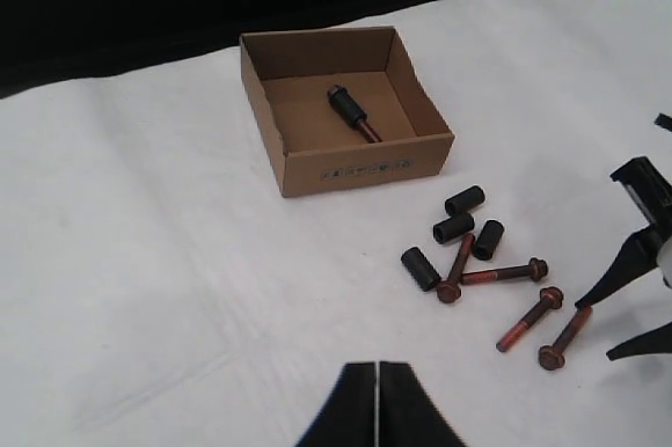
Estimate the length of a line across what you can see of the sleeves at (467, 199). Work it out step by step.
Real size ≈ 3.6 cm
Endpoints: (446, 210), (484, 191)
Size in pixels = √((484 − 446)² + (210 − 191)²) = 42 px
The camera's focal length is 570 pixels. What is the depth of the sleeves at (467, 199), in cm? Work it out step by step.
Depth = focal length × real size ÷ size in pixels = 570 × 3.6 ÷ 42 = 48.9 cm
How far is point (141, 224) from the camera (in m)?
0.437
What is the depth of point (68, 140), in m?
0.466
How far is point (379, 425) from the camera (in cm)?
10.3
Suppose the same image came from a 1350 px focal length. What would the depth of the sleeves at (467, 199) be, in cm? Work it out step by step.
Depth = focal length × real size ÷ size in pixels = 1350 × 3.6 ÷ 42 = 115.7 cm
